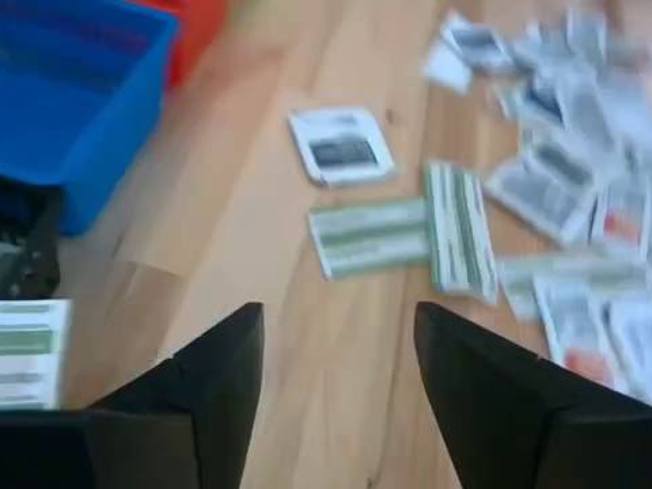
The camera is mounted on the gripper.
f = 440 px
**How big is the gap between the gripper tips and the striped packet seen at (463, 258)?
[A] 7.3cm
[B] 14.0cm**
B

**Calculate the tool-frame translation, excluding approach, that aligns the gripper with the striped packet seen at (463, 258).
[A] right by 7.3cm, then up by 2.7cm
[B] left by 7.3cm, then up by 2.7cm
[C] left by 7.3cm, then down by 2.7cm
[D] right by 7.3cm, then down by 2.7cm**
D

